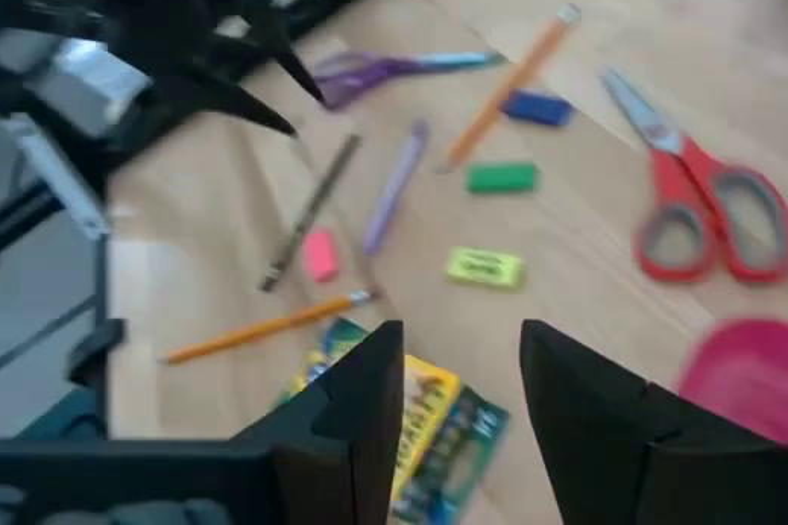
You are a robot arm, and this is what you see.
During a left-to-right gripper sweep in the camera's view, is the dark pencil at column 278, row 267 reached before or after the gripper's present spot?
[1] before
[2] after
1
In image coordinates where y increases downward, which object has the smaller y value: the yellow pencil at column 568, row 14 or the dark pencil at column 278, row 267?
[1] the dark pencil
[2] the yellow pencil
2
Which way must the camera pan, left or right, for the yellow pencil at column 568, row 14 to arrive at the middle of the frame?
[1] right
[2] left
1
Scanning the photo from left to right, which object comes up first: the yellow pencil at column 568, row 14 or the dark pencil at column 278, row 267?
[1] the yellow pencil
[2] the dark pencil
2
